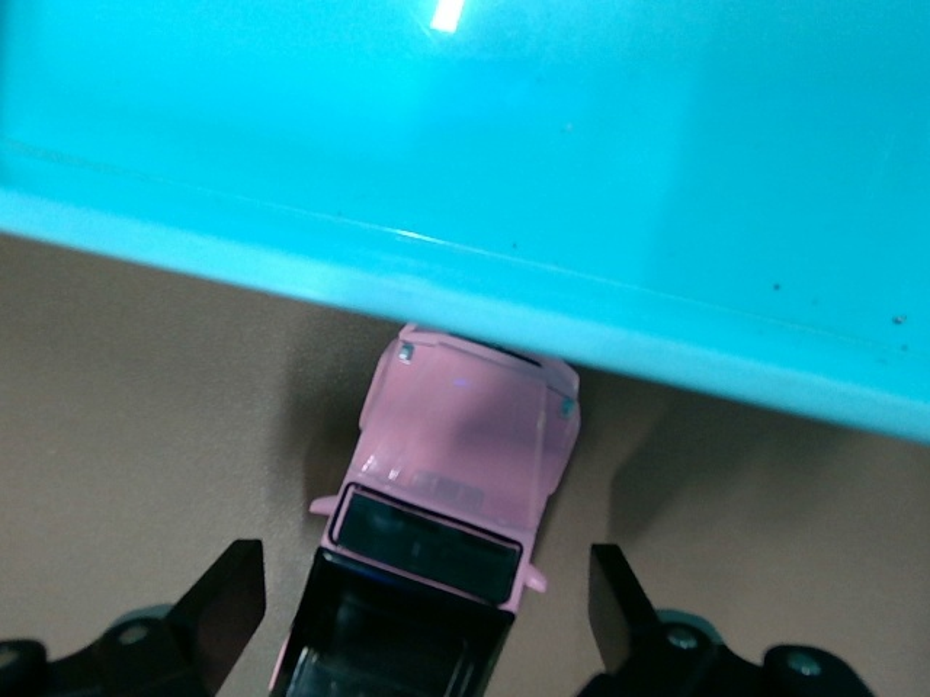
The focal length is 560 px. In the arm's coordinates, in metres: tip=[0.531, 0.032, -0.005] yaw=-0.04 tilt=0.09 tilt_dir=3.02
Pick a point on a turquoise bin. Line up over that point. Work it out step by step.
Turquoise bin: pixel (673, 192)
Spot straight below the gripper: (430, 555)
Offset right in the image ≈ 0.065 m
Offset up in the image ≈ 0.101 m
Image right, in the arm's axes = (cos(yaw), sin(yaw)) = (cos(-0.04), sin(-0.04)) = (0.999, -0.040)
Image up, in the arm's axes = (-sin(yaw), cos(yaw)) = (0.040, 0.999)
Move = offset right × image right + offset up × image up = 0.065 × (0.999, -0.040) + 0.101 × (0.040, 0.999) = (0.069, 0.098) m
Target = tip + move = (0.531, 0.032) + (0.069, 0.098) = (0.600, 0.130) m
Distance to move = √(0.069² + 0.098²) = 0.120 m
Lined up already (within 0.02 m)? 0.120 ≥ 0.02, so no
